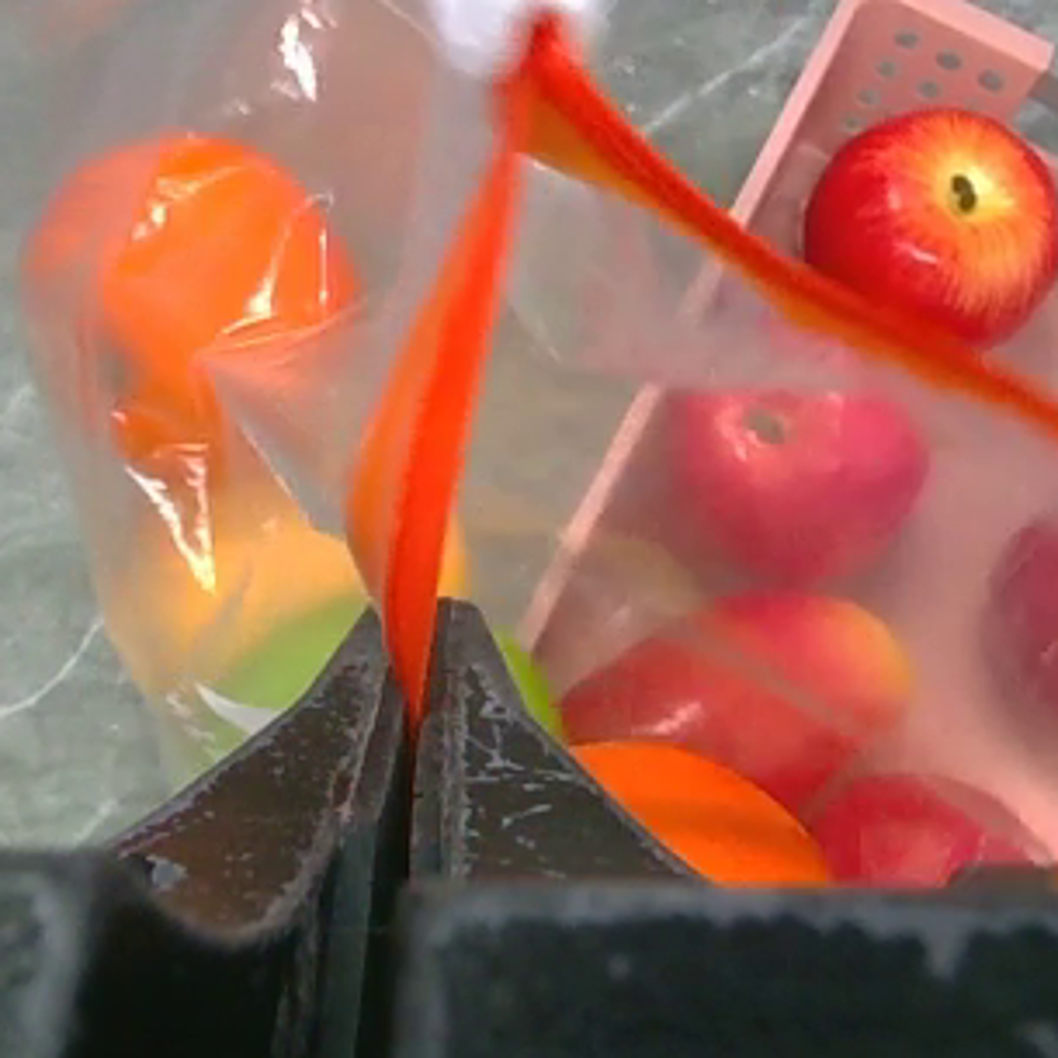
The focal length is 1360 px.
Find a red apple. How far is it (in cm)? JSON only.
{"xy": [934, 213], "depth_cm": 40.1}
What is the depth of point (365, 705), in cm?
11.5
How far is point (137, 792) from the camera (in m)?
0.402
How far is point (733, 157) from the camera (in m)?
0.482
